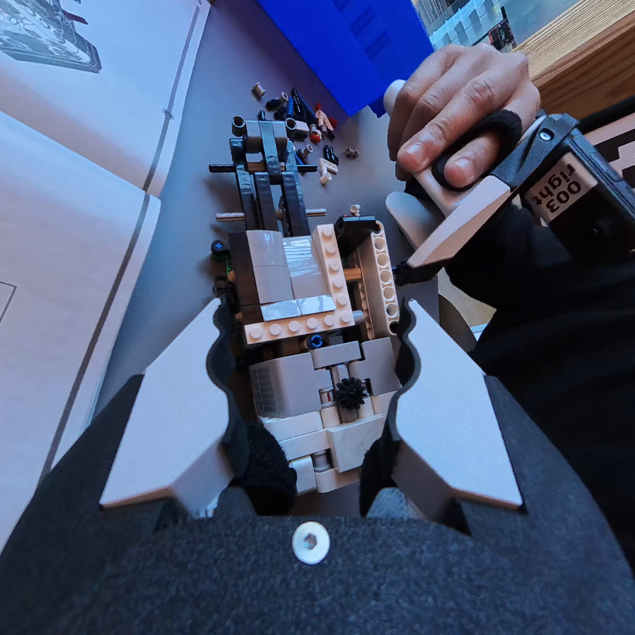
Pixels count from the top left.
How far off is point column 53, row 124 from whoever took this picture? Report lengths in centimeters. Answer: 13.1 cm.
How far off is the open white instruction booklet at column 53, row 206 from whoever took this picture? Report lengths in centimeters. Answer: 11.6 cm.
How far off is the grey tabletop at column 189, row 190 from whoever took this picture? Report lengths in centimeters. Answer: 18.3 cm.
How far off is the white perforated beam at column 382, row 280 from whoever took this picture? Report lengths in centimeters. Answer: 15.5 cm.
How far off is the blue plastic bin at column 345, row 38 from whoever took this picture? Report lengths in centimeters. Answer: 30.0 cm.
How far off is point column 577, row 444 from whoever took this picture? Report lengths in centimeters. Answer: 27.8 cm.
